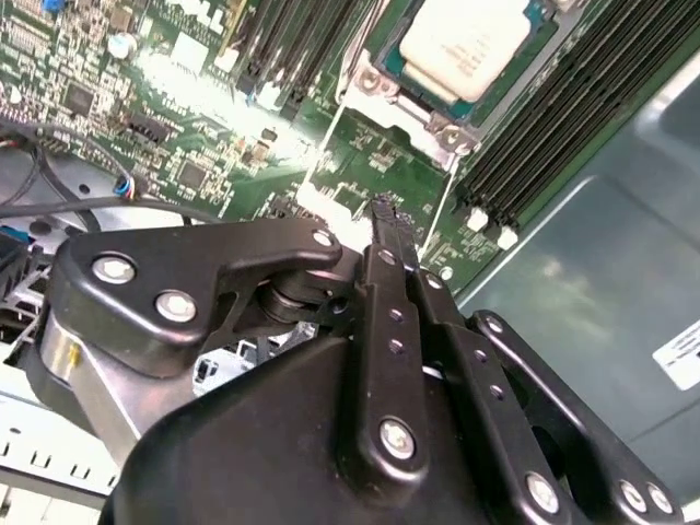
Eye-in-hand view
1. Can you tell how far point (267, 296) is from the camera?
~109 millimeters
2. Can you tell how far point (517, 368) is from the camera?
~108 millimeters
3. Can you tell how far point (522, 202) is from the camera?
~223 millimeters
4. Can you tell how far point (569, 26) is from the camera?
~181 millimeters
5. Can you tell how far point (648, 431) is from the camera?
~138 millimeters
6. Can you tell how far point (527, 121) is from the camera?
~202 millimeters
